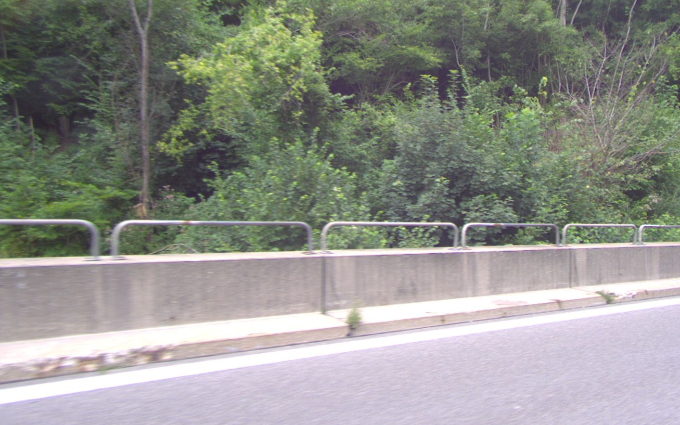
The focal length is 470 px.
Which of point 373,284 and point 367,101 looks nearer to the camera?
point 373,284

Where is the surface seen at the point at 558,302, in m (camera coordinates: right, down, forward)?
(3.39, 1.34, 7.29)

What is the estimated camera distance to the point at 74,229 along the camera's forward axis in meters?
15.0

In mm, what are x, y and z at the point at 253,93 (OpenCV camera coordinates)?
(-2623, -3478, 14381)

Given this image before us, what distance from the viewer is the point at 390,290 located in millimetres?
6624

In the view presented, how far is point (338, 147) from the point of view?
47.8ft

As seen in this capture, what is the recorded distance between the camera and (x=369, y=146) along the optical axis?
61.9ft

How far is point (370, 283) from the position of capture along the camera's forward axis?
254 inches

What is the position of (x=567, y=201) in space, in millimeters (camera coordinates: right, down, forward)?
(6733, -299, 13871)

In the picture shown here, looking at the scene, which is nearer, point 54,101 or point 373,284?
point 373,284

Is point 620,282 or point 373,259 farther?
point 620,282

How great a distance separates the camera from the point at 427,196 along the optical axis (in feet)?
40.9

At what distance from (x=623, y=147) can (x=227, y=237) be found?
14.9 m

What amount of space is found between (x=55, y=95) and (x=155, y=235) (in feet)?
36.1

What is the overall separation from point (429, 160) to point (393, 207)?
1.66 m

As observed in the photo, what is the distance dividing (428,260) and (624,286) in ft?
13.7

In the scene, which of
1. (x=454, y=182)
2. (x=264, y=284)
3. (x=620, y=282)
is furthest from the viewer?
(x=454, y=182)

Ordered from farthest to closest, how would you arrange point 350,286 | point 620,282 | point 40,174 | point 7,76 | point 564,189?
point 7,76, point 40,174, point 564,189, point 620,282, point 350,286

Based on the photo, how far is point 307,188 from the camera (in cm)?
1100

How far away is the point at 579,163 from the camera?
13.2 m

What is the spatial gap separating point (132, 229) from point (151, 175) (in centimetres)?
227

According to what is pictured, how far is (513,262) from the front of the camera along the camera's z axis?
7828 millimetres

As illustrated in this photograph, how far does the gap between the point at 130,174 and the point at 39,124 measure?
10943 millimetres
